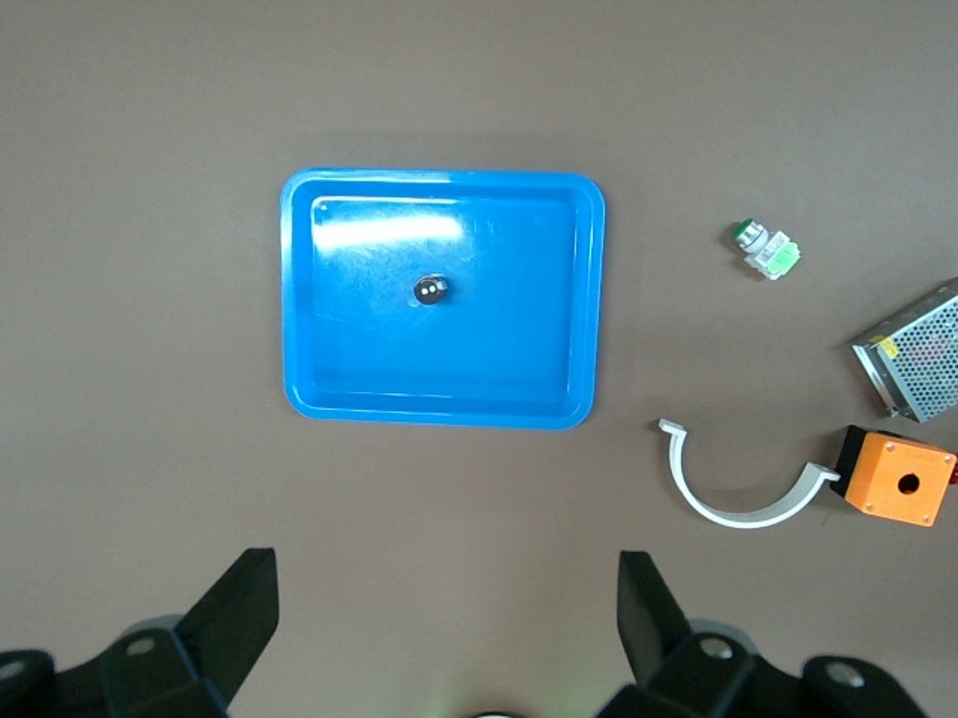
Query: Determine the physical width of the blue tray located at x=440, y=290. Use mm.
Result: 333 millimetres.
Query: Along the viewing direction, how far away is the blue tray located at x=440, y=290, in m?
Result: 0.588 metres.
